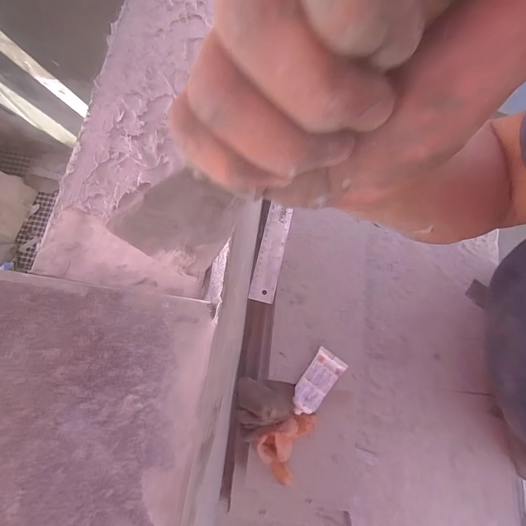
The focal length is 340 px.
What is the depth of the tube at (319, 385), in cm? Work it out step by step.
Edge pixels: (336, 356), (294, 412)
True size ≈ 10.1 cm
Size in the image = √((336 − 294)² + (412 − 356)²) = 70 px
Depth = focal length × true size ÷ size in the image = 340 × 10.1 ÷ 70 = 49.1 cm
